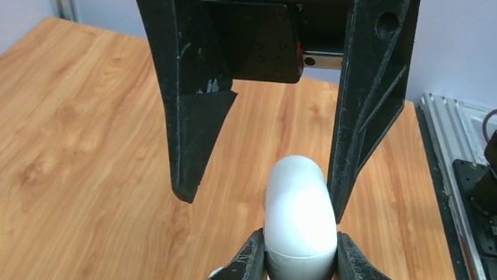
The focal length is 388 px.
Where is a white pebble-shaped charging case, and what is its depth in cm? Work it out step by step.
Pixel: (300, 212)
Endpoints: (263, 226), (335, 226)
Span in pixels = 335 - 263 = 72 px
Actual span ~ 2.3 cm
Distance from the camera = focal length * actual span / span in pixels = 388 * 2.3 / 72 = 12.4 cm
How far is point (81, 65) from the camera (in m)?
0.621
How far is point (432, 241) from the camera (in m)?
0.552
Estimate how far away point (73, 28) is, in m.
0.681
